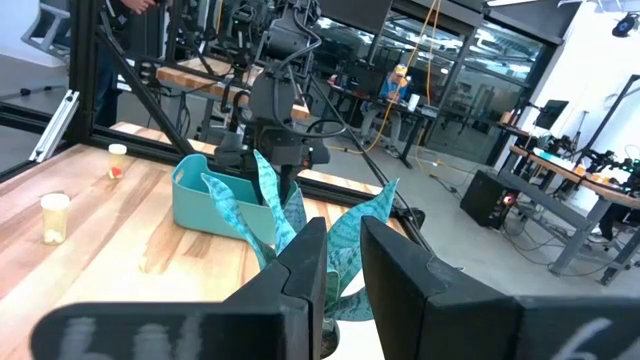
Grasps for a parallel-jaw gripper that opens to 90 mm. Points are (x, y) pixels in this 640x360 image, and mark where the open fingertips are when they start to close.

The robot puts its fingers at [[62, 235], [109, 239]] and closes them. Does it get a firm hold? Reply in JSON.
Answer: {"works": false, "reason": "misses"}

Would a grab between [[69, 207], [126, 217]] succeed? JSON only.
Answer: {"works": false, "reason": "misses"}

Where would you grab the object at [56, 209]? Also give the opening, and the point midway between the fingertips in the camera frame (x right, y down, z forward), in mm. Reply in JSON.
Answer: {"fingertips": [[29, 221], [78, 218]], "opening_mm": 48, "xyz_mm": [-328, 53, 405]}

